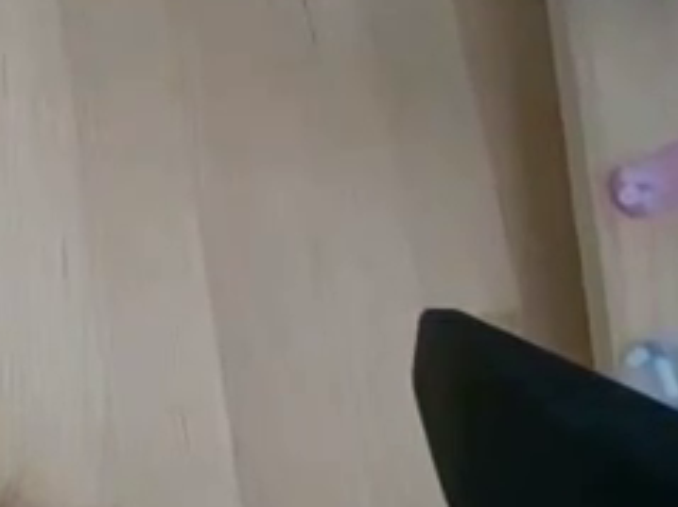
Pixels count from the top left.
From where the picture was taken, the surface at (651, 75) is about 0.432 m away.
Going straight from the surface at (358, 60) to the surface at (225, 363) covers 0.153 m.
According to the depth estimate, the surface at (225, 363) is 0.378 m from the camera.
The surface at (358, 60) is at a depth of 0.432 m.
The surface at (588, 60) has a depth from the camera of 0.422 m.
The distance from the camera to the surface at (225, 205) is 0.391 m.
